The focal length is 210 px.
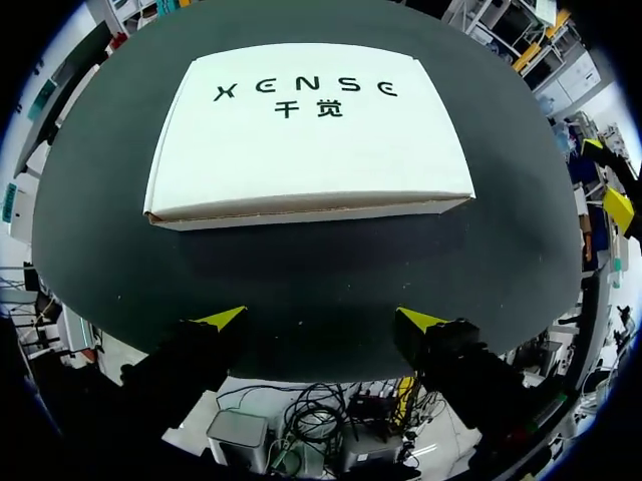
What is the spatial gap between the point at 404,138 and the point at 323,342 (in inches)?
5.17

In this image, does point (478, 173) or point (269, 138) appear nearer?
point (269, 138)

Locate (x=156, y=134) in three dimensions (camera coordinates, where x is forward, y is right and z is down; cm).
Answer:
(13.1, -14.9, -9.1)

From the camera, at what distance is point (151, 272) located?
0.115 m

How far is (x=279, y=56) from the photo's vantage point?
11.2cm

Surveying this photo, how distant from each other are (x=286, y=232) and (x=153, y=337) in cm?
13.2

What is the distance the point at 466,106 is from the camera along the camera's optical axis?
173 millimetres

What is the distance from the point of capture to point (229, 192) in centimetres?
9.3

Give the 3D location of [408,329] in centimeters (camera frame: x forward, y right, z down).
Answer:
(8.1, 3.8, 4.1)

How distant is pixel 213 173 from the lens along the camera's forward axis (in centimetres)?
9.3

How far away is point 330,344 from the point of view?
12.2cm

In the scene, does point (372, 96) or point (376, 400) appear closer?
point (372, 96)

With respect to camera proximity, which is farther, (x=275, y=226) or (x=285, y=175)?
(x=275, y=226)

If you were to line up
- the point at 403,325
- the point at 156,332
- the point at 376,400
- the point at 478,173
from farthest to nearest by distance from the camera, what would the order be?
1. the point at 376,400
2. the point at 478,173
3. the point at 156,332
4. the point at 403,325

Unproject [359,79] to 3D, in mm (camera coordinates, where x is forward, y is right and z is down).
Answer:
(111, 24, -103)

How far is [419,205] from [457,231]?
57mm

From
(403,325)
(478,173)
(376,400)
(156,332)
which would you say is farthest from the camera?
(376,400)

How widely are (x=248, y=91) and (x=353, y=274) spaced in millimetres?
133

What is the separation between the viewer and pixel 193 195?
0.091m

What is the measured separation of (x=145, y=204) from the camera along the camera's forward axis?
0.087 meters

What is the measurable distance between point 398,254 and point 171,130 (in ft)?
0.557

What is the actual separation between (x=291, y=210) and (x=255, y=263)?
4.3cm

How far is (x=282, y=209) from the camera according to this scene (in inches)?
4.17
